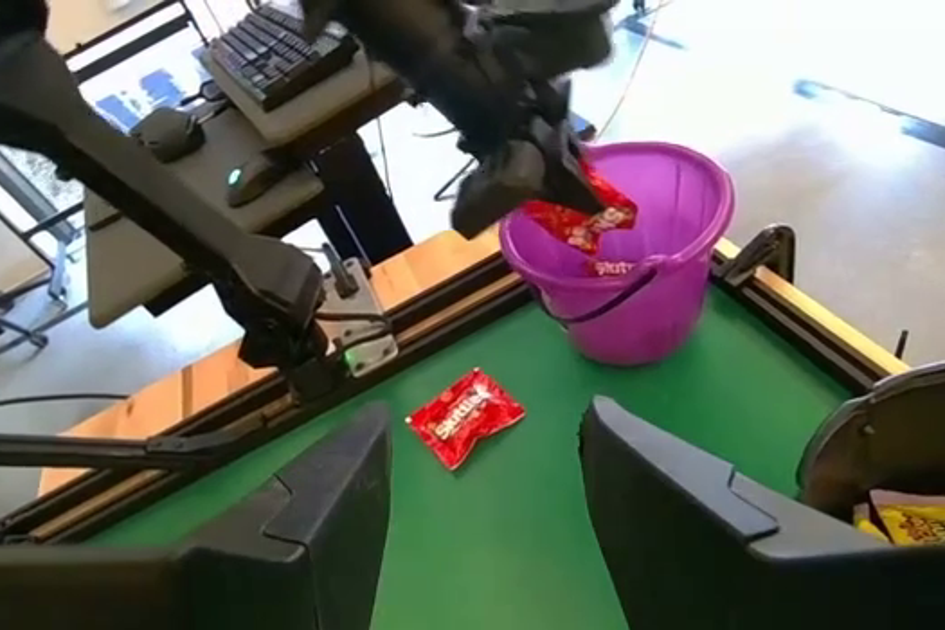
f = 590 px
Prompt: Keeping the glossy red candy packet near column 472, row 411 where it is, which way must the purple bucket near column 629, row 315 be moved to reach it, right or left? Return JSON.
Response: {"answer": "left"}

Prompt: In the photo, compared with the glossy red candy packet near column 472, row 411, is the purple bucket near column 629, row 315 down or up? Return JSON.
Response: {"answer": "up"}

Prompt: Do you think the glossy red candy packet near column 472, row 411 is too wide for the gripper fingers if they open to 2 in? Return JSON.
Response: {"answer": true}

